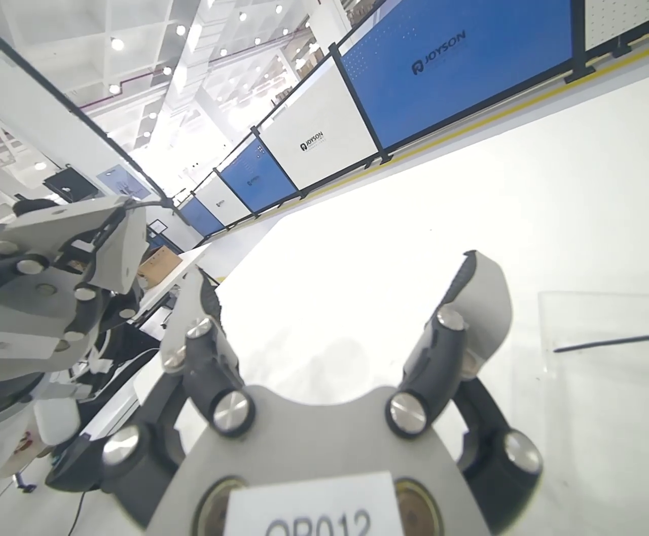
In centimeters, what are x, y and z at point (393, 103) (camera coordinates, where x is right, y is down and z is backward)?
(58.1, -134.9, -203.1)

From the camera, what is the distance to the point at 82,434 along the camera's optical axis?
4.442 ft

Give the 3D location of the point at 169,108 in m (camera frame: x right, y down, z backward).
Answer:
(-3.597, -3.291, -5.075)

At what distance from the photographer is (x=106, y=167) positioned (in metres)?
3.394

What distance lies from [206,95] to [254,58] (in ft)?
4.801

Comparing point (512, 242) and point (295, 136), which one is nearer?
point (512, 242)

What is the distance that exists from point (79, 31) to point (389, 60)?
15.530 ft

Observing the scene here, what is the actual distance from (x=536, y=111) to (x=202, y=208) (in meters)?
4.606

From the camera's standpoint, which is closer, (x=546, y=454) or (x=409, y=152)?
(x=546, y=454)

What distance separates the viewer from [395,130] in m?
2.196

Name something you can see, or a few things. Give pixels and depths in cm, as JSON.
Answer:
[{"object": "thin dark strip", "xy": [598, 343], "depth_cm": 13.9}]

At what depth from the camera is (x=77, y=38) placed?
330.5cm

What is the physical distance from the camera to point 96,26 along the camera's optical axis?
11.078ft

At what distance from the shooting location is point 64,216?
0.109 m

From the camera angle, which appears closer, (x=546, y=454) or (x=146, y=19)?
(x=546, y=454)

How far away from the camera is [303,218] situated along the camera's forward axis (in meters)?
0.619

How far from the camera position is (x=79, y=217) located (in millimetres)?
110

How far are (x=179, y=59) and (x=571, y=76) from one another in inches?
254.54
